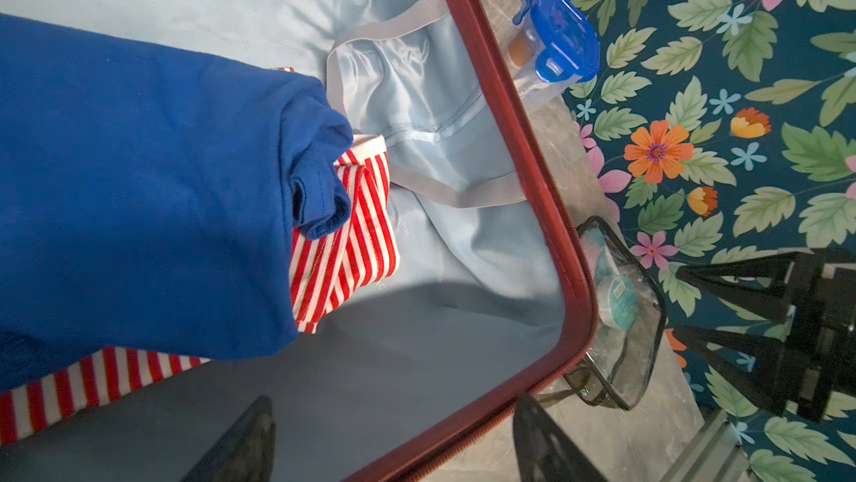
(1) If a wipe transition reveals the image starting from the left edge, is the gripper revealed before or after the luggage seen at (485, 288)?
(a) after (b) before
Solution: (b) before
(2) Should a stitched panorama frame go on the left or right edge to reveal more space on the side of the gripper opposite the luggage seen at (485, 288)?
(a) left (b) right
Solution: (a) left
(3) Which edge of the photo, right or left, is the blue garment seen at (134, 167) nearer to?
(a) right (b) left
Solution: (b) left
